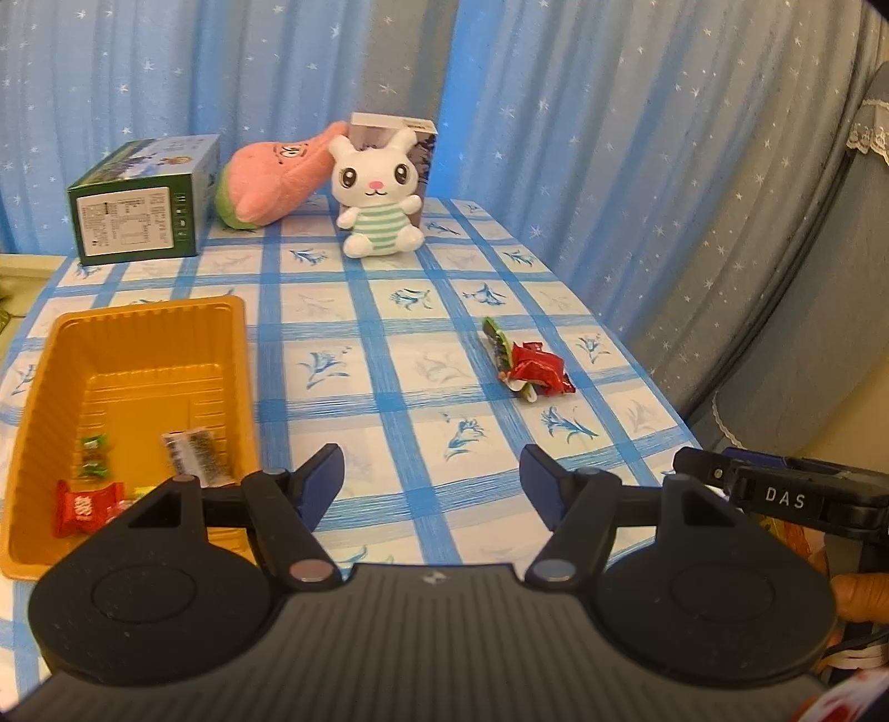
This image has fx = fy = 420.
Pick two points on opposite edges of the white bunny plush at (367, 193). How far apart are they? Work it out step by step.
Physical size ~ 11.5 cm
Opposite edges: (334, 196), (414, 190)
Size in pixels = sqrt((414 - 334)**2 + (196 - 190)**2) = 80 px
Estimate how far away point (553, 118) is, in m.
0.749
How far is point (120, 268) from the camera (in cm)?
46.6
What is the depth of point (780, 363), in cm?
88.3
